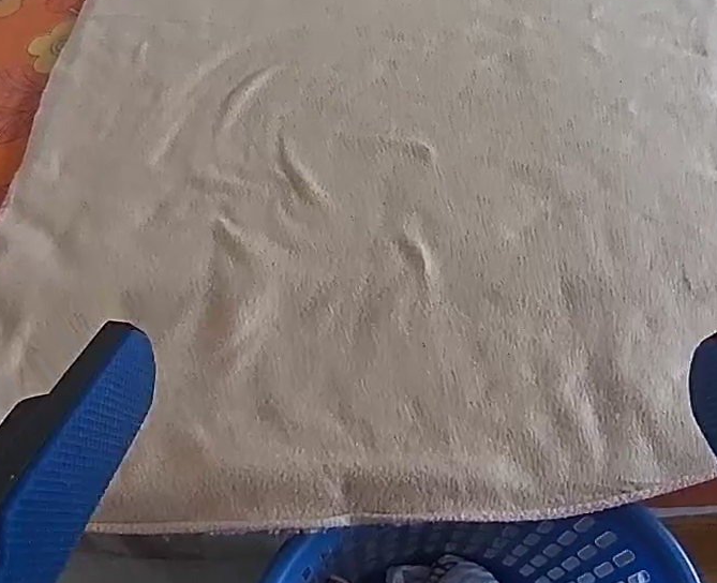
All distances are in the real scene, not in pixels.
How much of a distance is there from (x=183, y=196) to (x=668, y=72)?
38.1cm

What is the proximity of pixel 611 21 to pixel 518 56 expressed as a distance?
0.373 feet

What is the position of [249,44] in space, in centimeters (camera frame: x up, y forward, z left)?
(17.5, 44.9, 8.1)

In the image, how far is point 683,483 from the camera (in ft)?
0.964

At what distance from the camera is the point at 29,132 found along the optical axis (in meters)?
0.406

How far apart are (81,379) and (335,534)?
0.284 m

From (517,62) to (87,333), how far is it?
0.348m

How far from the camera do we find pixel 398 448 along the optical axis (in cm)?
30.0

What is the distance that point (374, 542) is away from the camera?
428mm

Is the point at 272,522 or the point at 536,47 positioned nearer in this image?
the point at 272,522

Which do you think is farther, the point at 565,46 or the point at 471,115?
the point at 565,46

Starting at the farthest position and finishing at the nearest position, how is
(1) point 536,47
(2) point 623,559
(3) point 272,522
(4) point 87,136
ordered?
(1) point 536,47
(4) point 87,136
(2) point 623,559
(3) point 272,522

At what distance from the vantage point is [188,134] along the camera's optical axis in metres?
0.399

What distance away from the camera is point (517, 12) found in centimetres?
49.3

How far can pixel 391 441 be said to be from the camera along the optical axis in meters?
0.304

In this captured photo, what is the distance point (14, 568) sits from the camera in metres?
0.075

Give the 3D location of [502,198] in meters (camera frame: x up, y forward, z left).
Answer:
(0.054, 0.382, -0.085)

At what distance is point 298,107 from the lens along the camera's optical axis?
0.416 meters

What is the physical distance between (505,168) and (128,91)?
10.13 inches

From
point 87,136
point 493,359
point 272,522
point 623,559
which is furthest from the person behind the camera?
point 87,136

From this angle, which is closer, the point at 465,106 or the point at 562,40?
the point at 465,106

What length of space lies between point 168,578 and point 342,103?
0.428 metres

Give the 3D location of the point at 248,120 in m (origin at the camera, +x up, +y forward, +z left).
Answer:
(0.107, 0.408, 0.071)
